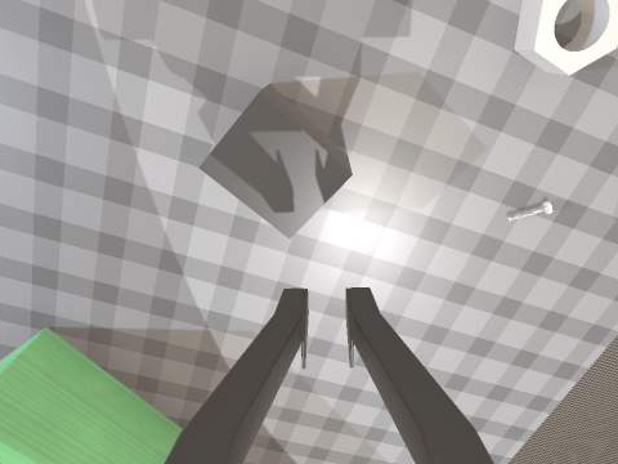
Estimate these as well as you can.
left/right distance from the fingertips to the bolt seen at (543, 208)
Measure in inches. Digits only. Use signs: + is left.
-5.1
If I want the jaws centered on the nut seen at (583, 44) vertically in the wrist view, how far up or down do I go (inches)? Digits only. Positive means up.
3.7
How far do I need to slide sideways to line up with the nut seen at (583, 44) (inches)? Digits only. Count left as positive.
-4.8
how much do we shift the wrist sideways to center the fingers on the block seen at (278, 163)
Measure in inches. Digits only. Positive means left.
0.9
